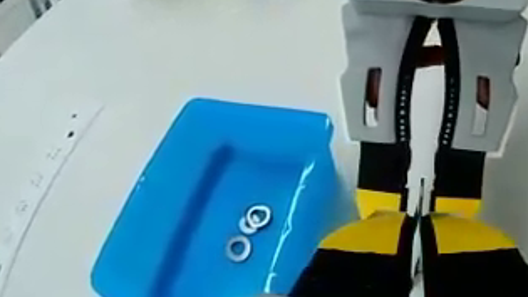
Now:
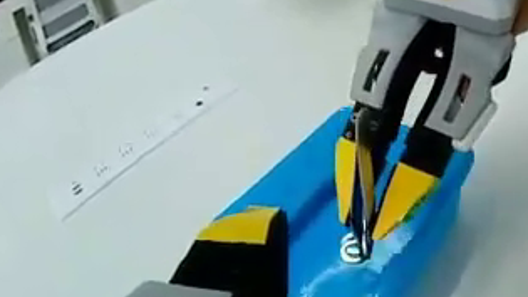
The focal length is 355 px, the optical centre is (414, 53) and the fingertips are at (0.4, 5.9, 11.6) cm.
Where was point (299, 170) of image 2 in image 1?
[163, 177]
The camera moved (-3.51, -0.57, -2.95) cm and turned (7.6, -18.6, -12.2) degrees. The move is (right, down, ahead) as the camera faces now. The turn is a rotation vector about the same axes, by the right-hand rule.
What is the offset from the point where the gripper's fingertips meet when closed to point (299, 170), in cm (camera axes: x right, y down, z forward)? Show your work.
Match in image 1: (163, 177)
Lens distortion: too large to triangulate
Depth by eye ≈ 25.3 cm
Right of the camera ≈ -8.9 cm
Down from the camera ≈ 9.0 cm
From the fingertips = (right, down, depth) − fingertips = (-8.9, 9.0, 25.3) − (0.4, 5.9, 11.6) = (-9.3, 3.1, 13.7) cm
Between the fingers? no
